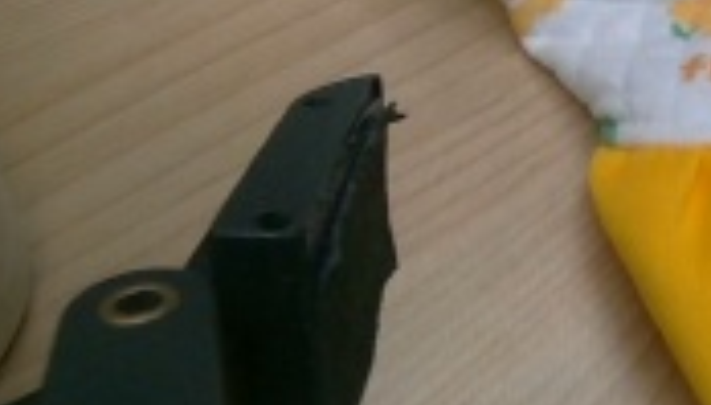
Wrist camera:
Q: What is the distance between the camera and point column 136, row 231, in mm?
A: 185mm
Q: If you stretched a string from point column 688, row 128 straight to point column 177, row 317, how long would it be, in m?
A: 0.134m
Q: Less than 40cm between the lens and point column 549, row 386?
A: yes
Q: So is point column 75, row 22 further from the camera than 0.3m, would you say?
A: no
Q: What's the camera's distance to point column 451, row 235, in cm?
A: 17.8cm
